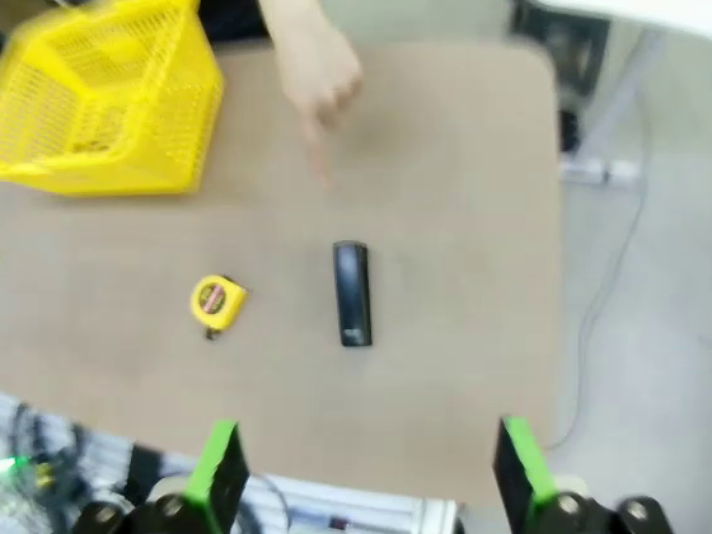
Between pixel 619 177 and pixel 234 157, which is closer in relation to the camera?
pixel 234 157

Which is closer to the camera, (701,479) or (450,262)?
(450,262)

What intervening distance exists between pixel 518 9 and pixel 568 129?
1.560 ft

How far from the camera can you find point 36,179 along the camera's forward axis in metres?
0.53

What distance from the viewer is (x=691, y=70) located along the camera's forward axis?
1408mm

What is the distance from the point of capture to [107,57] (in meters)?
0.60

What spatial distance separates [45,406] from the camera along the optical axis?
58.1cm

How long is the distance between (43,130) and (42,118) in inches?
0.76

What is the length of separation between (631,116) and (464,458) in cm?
150.7

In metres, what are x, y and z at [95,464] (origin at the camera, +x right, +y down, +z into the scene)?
(-0.479, 0.356, 0.697)

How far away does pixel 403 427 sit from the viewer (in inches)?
19.20

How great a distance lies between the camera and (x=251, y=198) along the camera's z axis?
0.58 meters

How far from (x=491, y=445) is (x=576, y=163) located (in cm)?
117.4

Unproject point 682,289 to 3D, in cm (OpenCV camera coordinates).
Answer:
(108.4, 6.3, 126.8)

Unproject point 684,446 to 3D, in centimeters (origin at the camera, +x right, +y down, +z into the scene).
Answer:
(108.3, 58.2, 116.3)

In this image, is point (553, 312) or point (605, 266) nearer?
point (553, 312)

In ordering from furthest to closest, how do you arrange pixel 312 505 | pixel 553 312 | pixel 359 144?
pixel 312 505 → pixel 359 144 → pixel 553 312

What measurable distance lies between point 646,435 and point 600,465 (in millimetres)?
183

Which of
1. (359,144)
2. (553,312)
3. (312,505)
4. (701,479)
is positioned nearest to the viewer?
(553,312)

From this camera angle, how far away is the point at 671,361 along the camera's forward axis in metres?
1.23

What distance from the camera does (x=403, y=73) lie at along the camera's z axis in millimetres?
585

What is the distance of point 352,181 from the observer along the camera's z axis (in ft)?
1.84

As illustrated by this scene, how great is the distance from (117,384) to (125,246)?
0.642ft
